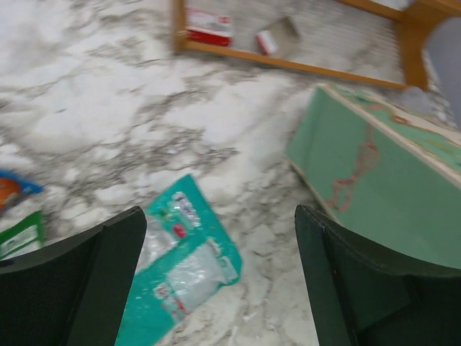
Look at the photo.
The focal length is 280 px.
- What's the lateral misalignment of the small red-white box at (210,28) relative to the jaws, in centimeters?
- 2.0 centimeters to the left.
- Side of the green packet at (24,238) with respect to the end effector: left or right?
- Left.
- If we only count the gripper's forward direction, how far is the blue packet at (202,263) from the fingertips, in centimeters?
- 3.9 centimeters.
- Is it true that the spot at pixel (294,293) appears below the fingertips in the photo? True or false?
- True.
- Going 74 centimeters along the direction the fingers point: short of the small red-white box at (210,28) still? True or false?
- False.
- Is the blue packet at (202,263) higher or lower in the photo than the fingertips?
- Lower.
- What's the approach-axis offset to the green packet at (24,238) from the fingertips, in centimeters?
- 3.3 centimeters.
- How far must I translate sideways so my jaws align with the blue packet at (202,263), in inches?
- 1.0 inches to the left.
